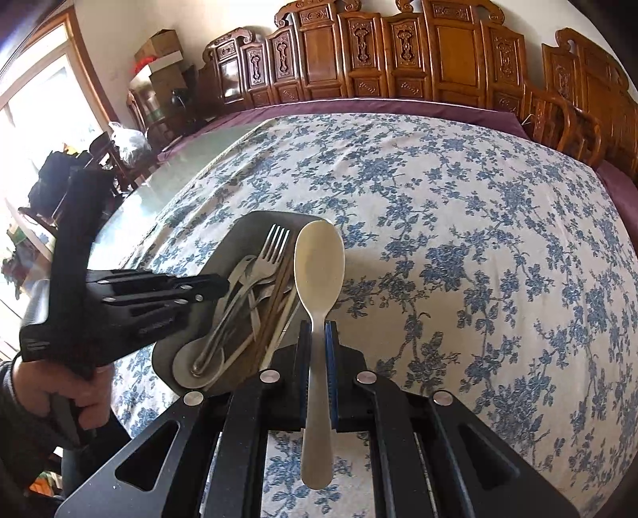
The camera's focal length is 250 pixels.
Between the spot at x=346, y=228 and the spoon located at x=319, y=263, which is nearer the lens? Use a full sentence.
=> Between the spoon located at x=319, y=263 and the spot at x=346, y=228, the one more in the foreground is the spoon located at x=319, y=263.
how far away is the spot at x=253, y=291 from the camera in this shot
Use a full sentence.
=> From the viewpoint of this photo, the spot at x=253, y=291 is 24.9 centimeters away.
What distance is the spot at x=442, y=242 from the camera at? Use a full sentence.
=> By my estimate, the spot at x=442, y=242 is 25.6 centimeters from the camera.
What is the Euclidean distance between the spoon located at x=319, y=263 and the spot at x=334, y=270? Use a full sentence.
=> The real-world distance between the spoon located at x=319, y=263 and the spot at x=334, y=270 is approximately 1.0 centimeters.
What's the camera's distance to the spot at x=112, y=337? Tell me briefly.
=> The camera depth at the spot at x=112, y=337 is 8.8 centimeters.
